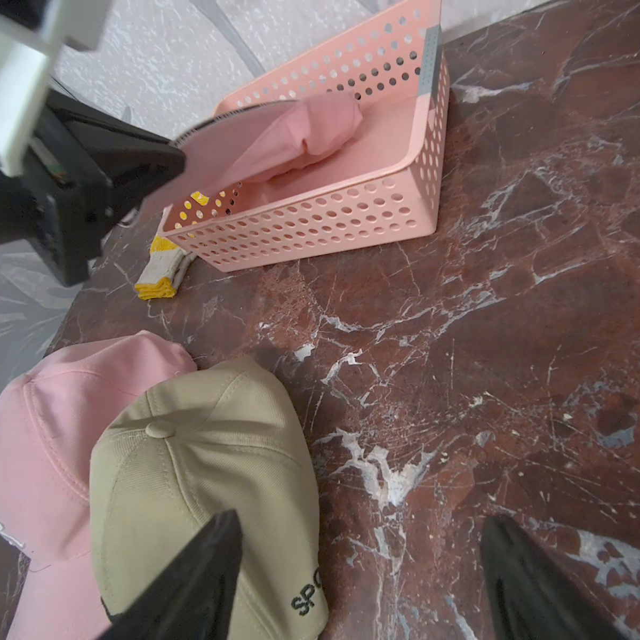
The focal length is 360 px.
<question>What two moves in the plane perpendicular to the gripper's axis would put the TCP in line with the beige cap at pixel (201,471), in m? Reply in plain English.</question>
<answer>To center the beige cap at pixel (201,471) on the tool axis, the gripper moves 0.091 m to the left and 0.077 m down.</answer>
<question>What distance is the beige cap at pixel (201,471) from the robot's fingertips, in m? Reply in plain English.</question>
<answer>The beige cap at pixel (201,471) sits 0.147 m from the gripper's fingertips.</answer>
